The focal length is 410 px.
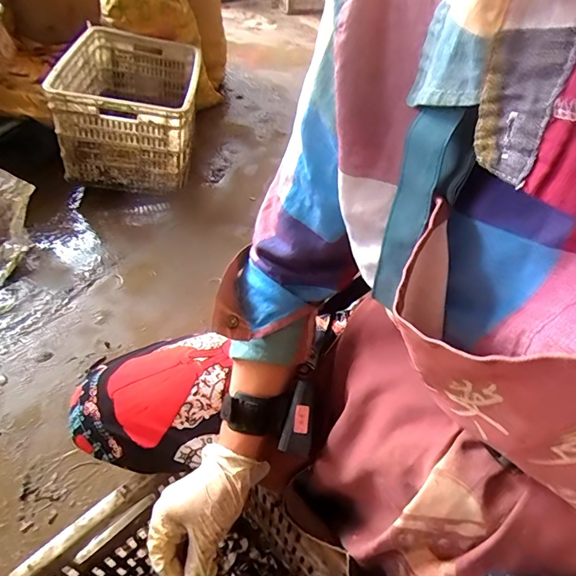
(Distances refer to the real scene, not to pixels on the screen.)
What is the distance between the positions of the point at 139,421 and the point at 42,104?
4.878ft

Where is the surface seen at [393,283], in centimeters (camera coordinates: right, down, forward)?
(6.3, -0.3, 24.8)

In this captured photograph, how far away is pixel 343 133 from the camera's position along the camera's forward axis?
0.221 m

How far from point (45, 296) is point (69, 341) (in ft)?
0.553

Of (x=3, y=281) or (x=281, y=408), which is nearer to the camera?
(x=281, y=408)

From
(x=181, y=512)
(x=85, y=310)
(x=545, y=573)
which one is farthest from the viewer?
(x=85, y=310)

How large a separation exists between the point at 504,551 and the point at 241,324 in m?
0.250

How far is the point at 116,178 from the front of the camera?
1282 millimetres

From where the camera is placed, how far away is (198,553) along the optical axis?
35.8cm

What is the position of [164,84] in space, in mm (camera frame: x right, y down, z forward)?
(-444, -735, 1488)

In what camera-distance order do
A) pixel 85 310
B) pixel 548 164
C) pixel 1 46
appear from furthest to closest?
1. pixel 1 46
2. pixel 85 310
3. pixel 548 164

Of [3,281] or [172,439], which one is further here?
[3,281]

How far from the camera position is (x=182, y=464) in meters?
0.441

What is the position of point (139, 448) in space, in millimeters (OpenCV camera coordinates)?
(-158, 171, 439)

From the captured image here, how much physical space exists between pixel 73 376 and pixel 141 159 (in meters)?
0.678

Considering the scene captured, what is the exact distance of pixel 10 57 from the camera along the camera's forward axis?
1341 millimetres

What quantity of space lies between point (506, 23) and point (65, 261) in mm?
1170

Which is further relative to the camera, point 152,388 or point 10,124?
point 10,124

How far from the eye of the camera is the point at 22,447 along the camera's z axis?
0.755 meters

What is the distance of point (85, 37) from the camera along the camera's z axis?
1.210 m

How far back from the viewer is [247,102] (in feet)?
6.017

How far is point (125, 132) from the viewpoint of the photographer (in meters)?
1.159

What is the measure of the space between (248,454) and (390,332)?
6.65 inches
